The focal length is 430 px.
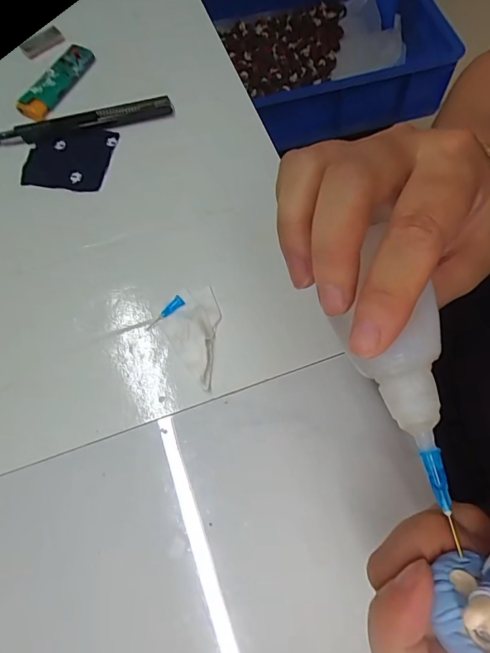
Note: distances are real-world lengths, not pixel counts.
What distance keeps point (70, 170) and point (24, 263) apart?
0.105 m

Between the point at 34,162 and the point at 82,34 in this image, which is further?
the point at 82,34

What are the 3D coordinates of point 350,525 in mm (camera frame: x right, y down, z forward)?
(59, 111, 242)

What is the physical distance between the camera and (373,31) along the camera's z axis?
951 mm

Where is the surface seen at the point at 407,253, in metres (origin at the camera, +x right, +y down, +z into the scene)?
(0.048, -0.021, 0.127)

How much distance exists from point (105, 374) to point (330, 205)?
0.404 metres

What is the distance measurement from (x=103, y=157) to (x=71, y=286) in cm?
13.1

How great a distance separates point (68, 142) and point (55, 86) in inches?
2.07

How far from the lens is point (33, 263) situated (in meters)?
0.385

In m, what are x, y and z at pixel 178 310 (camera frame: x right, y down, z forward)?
(-0.043, -0.011, 0.284)

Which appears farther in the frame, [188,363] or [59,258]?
[59,258]

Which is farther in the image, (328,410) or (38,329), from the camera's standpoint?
(38,329)

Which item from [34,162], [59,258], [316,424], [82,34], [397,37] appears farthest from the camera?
[397,37]

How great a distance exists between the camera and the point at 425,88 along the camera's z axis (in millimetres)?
775

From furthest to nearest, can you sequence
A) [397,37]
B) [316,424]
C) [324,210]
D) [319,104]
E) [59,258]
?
1. [397,37]
2. [319,104]
3. [59,258]
4. [316,424]
5. [324,210]

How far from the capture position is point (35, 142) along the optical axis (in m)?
0.334

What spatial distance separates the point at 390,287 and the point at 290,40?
1009 millimetres

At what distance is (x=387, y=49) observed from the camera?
0.909 metres

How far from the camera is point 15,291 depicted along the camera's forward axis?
400 millimetres

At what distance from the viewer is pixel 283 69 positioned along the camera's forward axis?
93.2 cm

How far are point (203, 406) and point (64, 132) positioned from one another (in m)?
0.240

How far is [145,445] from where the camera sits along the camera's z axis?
0.260 metres

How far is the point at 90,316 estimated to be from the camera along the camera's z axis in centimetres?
43.5
